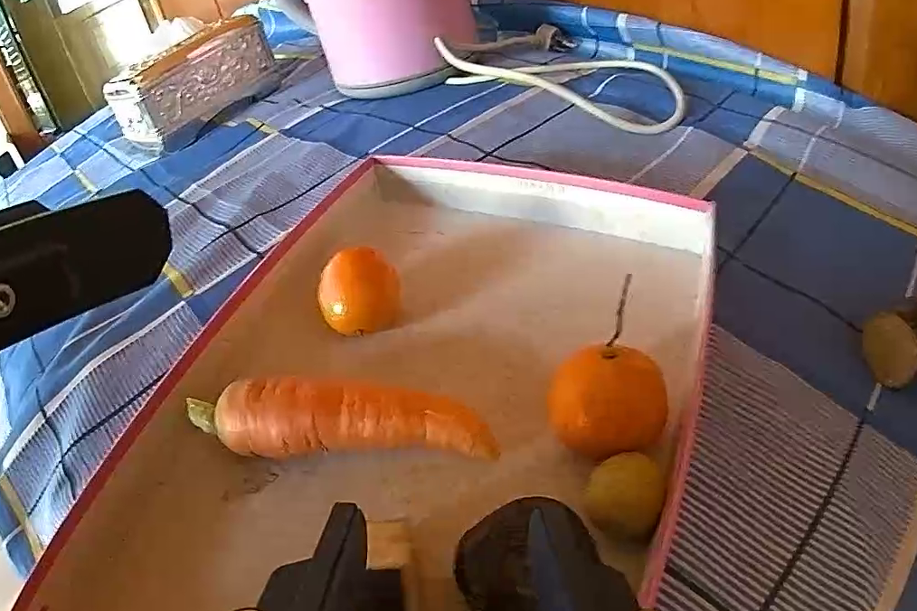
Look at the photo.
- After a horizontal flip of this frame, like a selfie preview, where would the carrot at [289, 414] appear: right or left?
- right
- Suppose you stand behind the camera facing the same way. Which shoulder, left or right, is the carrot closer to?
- left
